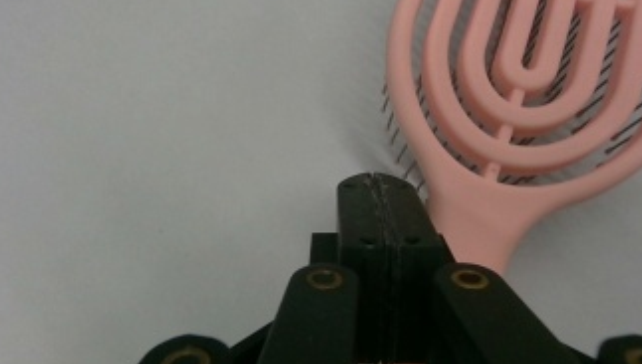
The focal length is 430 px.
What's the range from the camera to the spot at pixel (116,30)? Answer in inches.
It's 6.1 inches away.

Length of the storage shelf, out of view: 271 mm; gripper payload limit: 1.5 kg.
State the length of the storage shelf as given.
271 mm

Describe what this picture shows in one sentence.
A black robotic gripper with its jaws closed is in front of a pink vented hairbrush on a plain pale surface.

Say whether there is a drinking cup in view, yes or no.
No, there is no drinking cup in view.

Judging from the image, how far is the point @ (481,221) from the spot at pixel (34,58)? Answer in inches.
About 6.2 inches apart.

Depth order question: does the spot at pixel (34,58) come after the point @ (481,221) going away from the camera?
yes

